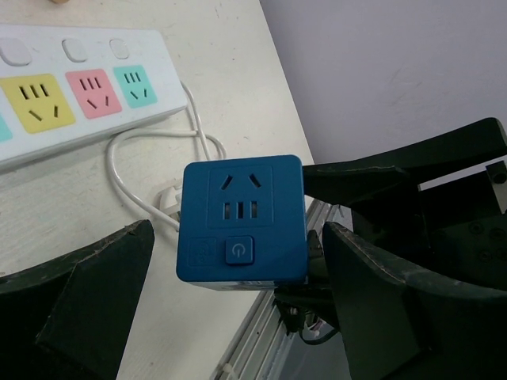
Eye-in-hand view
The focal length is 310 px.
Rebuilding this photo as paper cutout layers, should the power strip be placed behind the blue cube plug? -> yes
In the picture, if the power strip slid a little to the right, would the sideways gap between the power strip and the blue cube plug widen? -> no
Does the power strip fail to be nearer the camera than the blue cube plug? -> yes
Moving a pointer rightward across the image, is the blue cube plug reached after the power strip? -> yes
